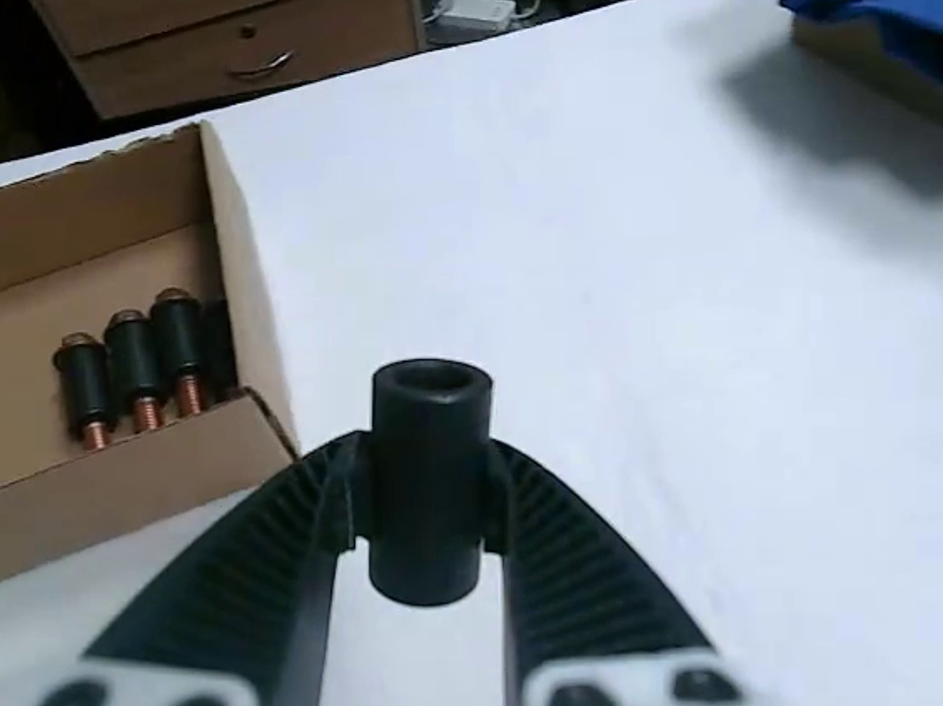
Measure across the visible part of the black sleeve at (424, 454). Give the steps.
True size ≈ 4.4 cm
Opposite edges: (418, 359), (436, 607)
Size in the image = √((436 - 418)² + (607 - 359)²) = 249 px
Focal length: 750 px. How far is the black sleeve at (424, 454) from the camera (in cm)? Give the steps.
Distance from the camera = focal length · true size / size in the image = 750 · 4.4 / 249 = 13.3 cm
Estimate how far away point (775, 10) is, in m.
0.363
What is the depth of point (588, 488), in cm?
24.6
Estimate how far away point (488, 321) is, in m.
0.291
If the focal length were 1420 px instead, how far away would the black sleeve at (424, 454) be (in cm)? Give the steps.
Distance from the camera = focal length · true size / size in the image = 1420 · 4.4 / 249 = 25.1 cm
